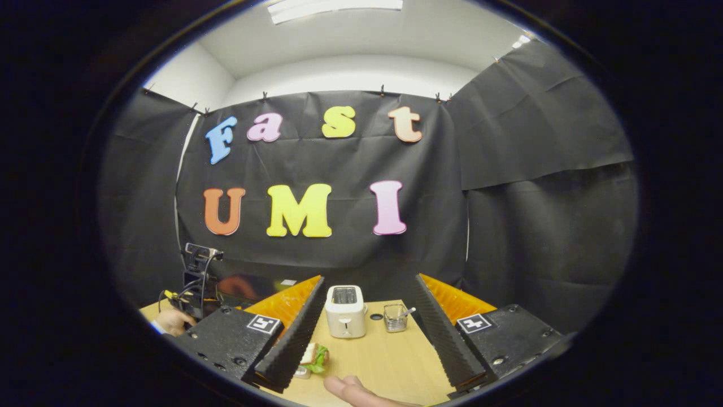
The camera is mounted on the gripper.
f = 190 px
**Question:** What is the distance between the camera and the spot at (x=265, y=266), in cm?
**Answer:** About 85.9 centimetres.

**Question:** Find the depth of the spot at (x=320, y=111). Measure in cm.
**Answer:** About 96.1 centimetres.

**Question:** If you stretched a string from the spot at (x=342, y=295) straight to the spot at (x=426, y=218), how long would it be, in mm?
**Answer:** About 624 millimetres.

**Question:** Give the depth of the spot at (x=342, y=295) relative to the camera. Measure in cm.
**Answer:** About 60.1 centimetres.

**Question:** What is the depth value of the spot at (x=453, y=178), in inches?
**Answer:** About 36.6 inches.

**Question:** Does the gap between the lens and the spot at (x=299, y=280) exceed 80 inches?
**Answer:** No.

